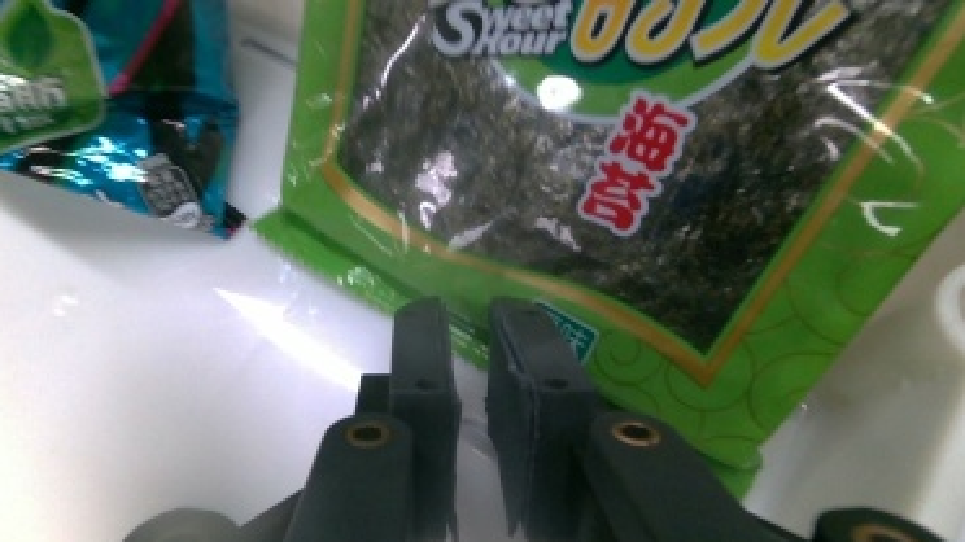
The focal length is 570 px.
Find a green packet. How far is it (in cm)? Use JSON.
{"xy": [670, 167], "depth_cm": 8.9}
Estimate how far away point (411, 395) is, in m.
0.074
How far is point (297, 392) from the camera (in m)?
0.121
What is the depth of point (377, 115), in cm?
11.1
